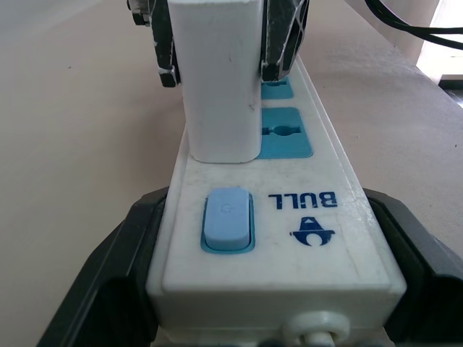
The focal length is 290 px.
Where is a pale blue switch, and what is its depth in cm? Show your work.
Location: (227, 230)
Edge pixels: (205, 219), (249, 219)
Size in pixels = 249 − 205 = 44 px
True size ≈ 1.0 cm
Distance = focal length × true size / size in pixels = 290 × 1.0 / 44 = 6.6 cm
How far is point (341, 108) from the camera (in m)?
0.175
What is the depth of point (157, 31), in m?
0.076
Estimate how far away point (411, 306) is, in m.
0.060
